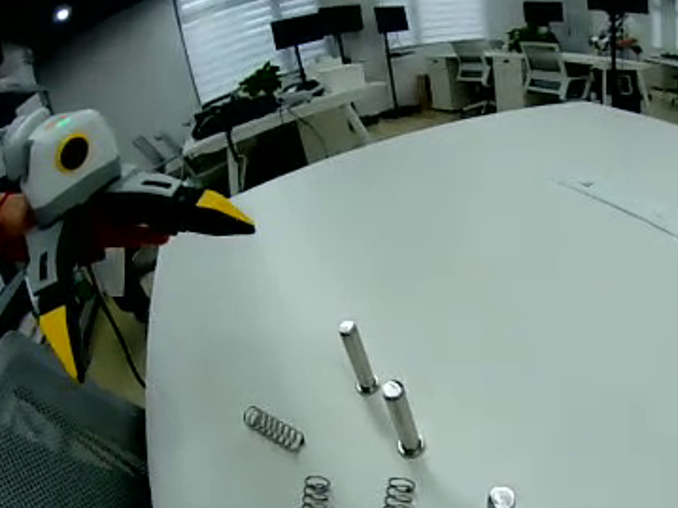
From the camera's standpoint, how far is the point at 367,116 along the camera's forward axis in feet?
15.634

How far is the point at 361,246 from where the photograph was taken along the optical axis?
1.529 feet

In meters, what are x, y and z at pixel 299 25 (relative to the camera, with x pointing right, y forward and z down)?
(-0.599, 4.013, -2.615)

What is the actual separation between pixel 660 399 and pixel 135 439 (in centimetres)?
43.6

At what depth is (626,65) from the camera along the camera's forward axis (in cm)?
273.5

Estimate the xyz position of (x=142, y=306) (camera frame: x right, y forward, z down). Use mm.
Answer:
(-1020, 1864, 210)

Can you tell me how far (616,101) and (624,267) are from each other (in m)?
3.945

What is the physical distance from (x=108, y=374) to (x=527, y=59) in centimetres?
401.6

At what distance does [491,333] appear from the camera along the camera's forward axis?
0.937 feet

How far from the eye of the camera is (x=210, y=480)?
24.3cm

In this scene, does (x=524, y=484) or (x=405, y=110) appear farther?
(x=405, y=110)

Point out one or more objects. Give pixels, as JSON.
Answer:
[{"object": "grey mesh chair", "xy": [14, 495]}]

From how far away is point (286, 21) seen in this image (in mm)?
3951

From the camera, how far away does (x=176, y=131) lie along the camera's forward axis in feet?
13.730

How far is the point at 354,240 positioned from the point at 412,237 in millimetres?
72

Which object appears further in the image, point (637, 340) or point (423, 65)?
point (423, 65)

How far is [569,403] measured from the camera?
20.9cm

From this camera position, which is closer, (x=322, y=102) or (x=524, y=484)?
(x=524, y=484)
